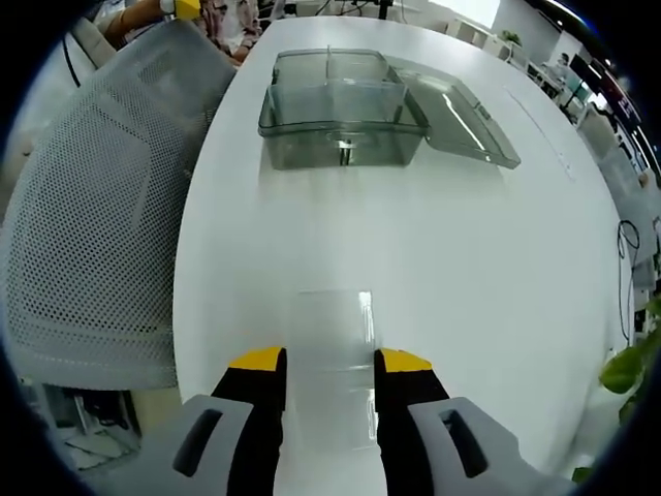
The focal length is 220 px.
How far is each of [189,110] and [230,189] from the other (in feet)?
0.535

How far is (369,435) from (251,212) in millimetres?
174

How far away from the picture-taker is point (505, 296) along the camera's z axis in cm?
13.1

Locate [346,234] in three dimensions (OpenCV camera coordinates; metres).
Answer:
(0.010, -0.012, 0.145)

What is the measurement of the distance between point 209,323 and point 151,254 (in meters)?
0.079

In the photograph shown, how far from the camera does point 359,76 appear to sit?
202mm

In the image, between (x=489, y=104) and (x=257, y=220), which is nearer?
(x=257, y=220)

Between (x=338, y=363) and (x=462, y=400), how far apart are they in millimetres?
80

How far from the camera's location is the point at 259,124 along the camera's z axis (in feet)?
0.380

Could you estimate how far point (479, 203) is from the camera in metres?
0.157

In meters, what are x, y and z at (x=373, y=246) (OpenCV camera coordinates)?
(0.028, -0.004, 0.142)

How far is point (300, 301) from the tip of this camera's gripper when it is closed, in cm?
4.0

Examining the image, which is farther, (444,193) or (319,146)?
(444,193)

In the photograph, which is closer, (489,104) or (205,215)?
(205,215)

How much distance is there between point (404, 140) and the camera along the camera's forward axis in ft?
0.427

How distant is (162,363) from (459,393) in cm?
21.0

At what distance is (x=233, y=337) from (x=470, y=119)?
0.294 m

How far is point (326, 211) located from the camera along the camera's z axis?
0.491 feet

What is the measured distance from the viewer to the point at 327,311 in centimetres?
12.8

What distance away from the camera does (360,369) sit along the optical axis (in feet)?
0.384

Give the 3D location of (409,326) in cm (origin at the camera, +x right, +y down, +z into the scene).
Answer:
(4.9, 4.6, 12.6)

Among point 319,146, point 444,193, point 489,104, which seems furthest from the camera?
point 489,104

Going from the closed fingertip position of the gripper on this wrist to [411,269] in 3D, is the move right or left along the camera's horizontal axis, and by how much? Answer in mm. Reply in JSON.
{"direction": "right", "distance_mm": 49}

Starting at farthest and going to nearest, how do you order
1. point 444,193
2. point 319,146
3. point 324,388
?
1. point 444,193
2. point 319,146
3. point 324,388

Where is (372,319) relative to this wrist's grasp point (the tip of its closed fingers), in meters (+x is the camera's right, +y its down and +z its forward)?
(0.021, -0.021, 0.002)

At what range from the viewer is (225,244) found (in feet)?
0.463

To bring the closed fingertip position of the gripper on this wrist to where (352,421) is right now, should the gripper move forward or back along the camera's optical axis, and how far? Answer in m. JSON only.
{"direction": "back", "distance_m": 0.020}
